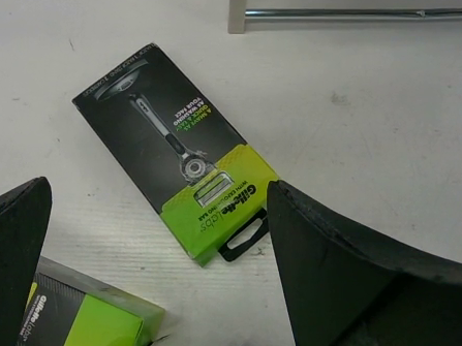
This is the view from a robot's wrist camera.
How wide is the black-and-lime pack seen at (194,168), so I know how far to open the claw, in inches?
Approx. 3.7 in.
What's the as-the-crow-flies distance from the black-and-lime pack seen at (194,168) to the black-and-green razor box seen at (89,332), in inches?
Approx. 5.8 in.
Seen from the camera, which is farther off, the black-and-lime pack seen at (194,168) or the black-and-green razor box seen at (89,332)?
The black-and-lime pack.
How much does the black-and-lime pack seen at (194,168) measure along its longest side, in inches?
Approx. 7.9 in.
